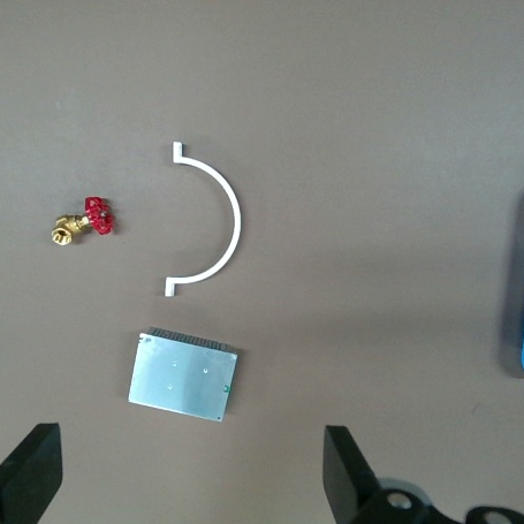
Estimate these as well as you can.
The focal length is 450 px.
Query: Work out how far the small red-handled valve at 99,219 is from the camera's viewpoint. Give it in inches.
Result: 22.1
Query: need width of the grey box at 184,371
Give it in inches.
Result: 5.1
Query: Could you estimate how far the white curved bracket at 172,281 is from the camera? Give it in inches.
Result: 23.1
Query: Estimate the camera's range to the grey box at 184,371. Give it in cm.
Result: 59.0
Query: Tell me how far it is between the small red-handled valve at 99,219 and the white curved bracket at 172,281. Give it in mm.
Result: 121
